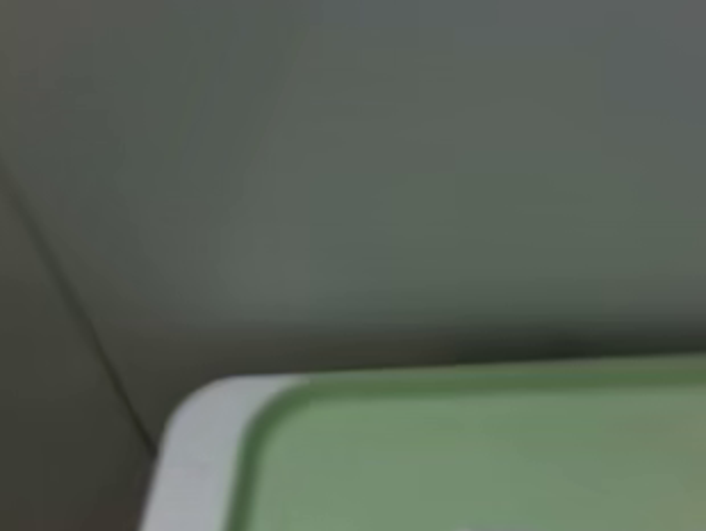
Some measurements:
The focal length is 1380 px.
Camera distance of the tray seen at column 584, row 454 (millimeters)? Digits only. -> 518
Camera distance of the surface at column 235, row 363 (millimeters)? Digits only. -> 609
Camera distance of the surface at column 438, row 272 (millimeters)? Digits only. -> 550
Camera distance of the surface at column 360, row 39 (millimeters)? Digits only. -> 467
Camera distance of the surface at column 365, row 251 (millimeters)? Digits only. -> 547
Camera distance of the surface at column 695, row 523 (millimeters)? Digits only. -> 488
